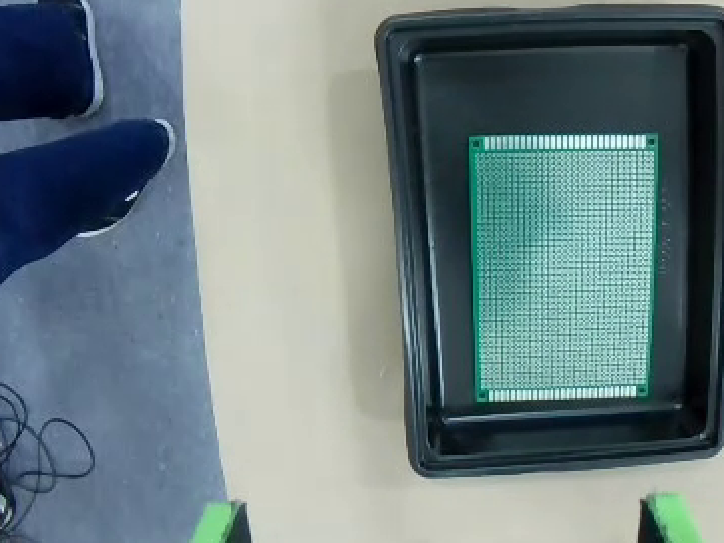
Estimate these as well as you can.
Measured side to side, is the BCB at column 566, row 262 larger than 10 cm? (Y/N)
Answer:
N
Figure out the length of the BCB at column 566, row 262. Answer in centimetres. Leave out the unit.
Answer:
11.8
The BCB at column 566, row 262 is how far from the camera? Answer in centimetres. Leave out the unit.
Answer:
30.9
